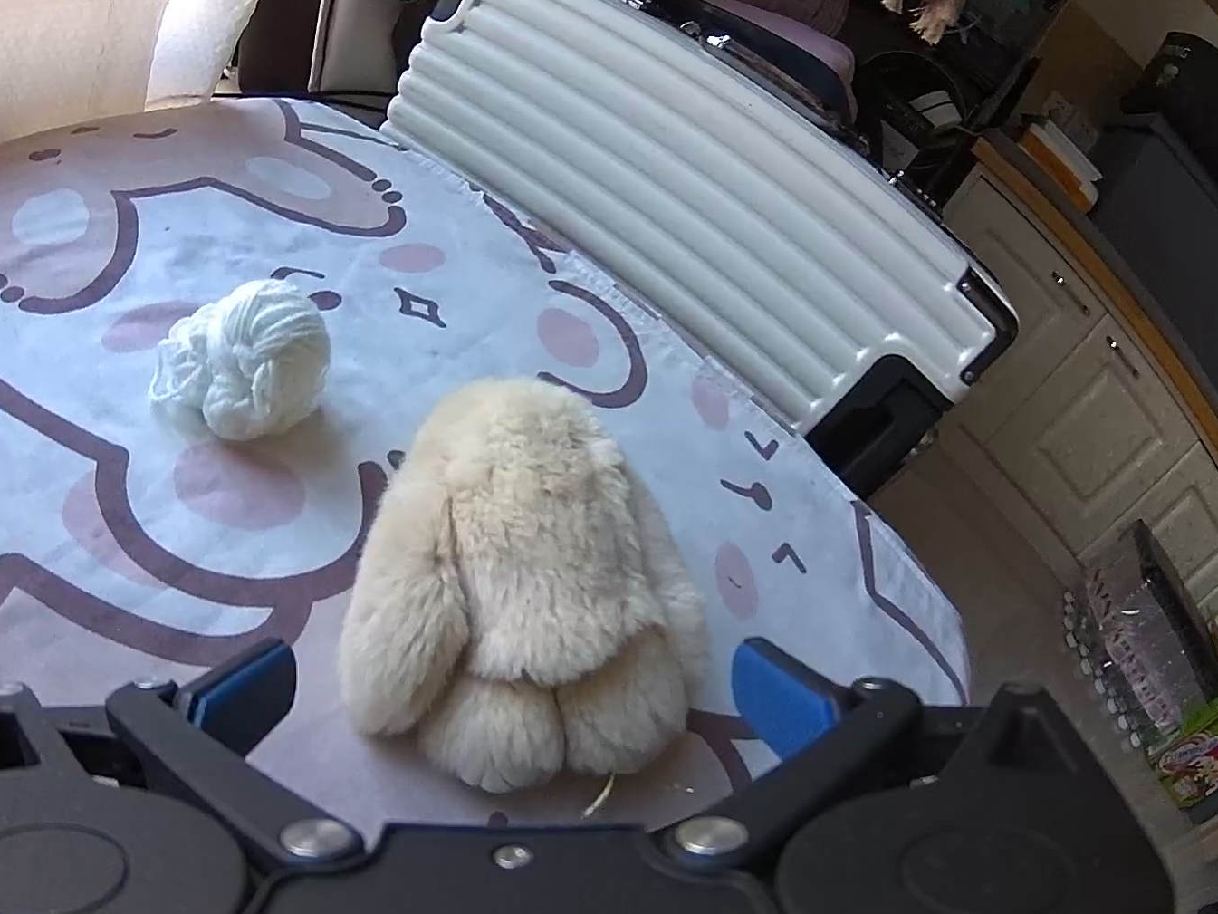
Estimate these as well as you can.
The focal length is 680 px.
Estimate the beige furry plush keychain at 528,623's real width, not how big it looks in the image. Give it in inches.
4.6
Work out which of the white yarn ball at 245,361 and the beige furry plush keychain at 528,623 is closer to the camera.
beige furry plush keychain
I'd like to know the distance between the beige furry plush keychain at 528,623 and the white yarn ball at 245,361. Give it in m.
0.137
